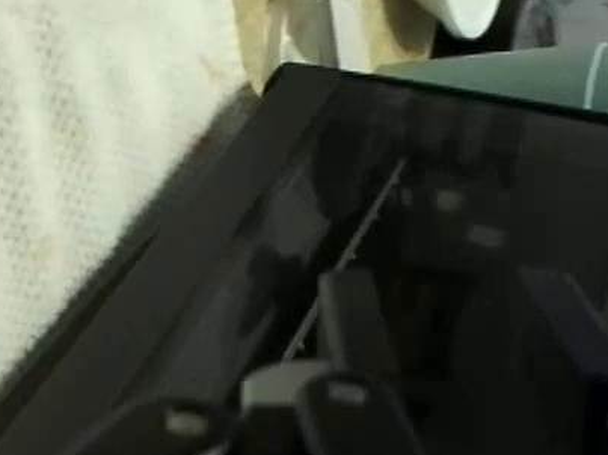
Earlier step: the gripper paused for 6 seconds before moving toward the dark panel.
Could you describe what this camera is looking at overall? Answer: A dark, glossy panel fills most of the view, with blurry reflections and a thin pale line running diagonally across it. A textured white cloth lies along the left side, and a greenish object and some white items are partly visible along the top. Dark gripper parts show at the bottom edge.
Need depth of the surface at column 331, row 118 from the camera. Answer: ~443 mm
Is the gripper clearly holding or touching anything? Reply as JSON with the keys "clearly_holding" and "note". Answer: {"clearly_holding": null, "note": "The gripper is in front of a dark glossy panel, but it is not clear whether it is holding or touching anything"}
Find the difference in distance from the camera, the surface at column 46, row 274 versus the surface at column 219, row 454. Answer: ~247 mm
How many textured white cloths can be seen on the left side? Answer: Just one.
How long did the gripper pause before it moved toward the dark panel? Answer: 6 seconds
